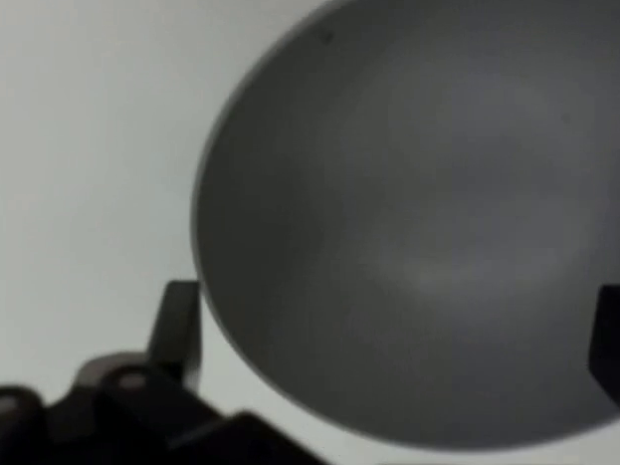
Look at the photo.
Distance, the round grey bowl @ (x=490, y=184) to the surface at (x=123, y=307)?
6.7 inches
Depth to the round grey bowl @ (x=490, y=184), please.
10.3 inches
Figure out whether the surface at (x=256, y=380) or the surface at (x=199, y=106) is nearer the camera.
the surface at (x=199, y=106)
Can you tell me which is farther away, the surface at (x=563, y=90) or the surface at (x=40, y=415)?
the surface at (x=563, y=90)
How far back from the lens is the surface at (x=123, y=307)?
12.9 inches
What's the distance to the surface at (x=339, y=71) from the camera position?
9.5 inches
Camera-to-surface at (x=432, y=276) range?
10.8 inches
Quick check: how far is the surface at (x=40, y=415) from the surface at (x=339, y=71)?
6.5 inches
